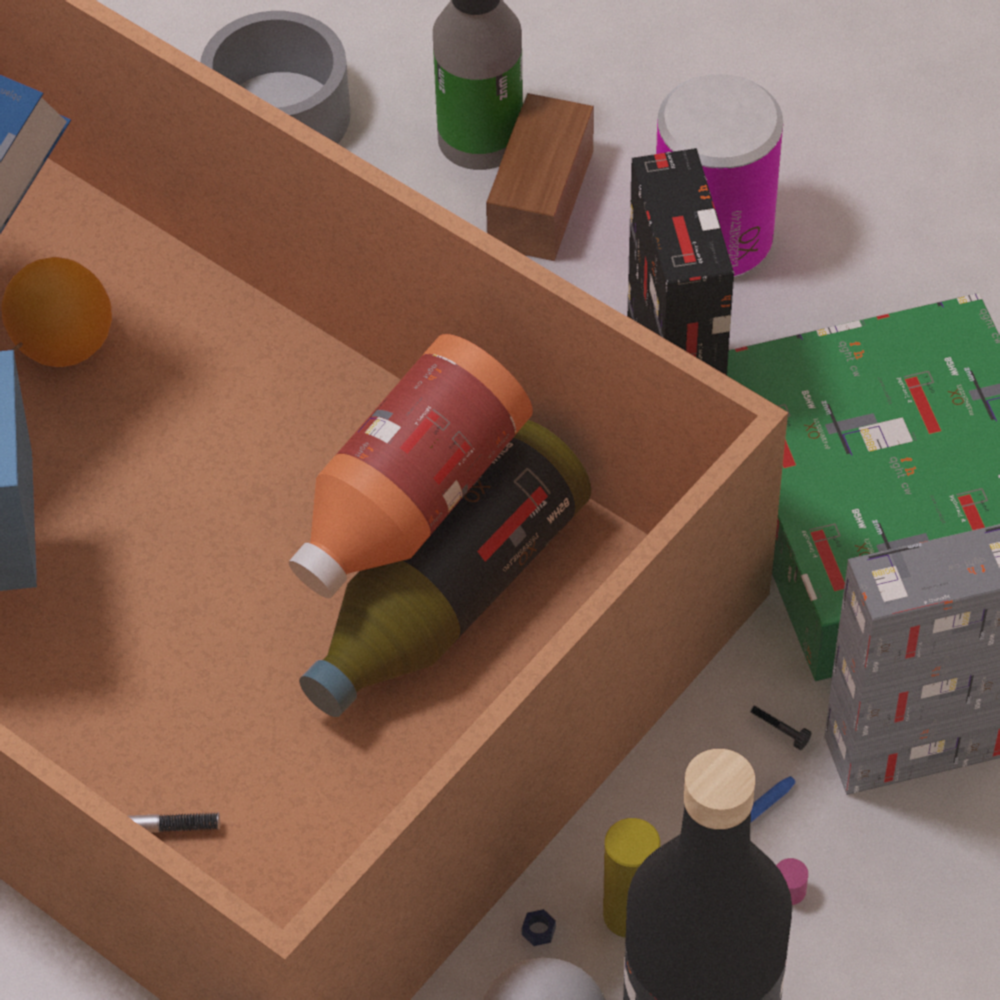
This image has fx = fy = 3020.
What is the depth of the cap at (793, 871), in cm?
158.2
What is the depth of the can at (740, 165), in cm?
186.4
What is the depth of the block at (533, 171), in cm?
195.2
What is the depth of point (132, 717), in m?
1.668
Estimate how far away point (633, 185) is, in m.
1.681
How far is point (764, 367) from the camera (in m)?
1.734
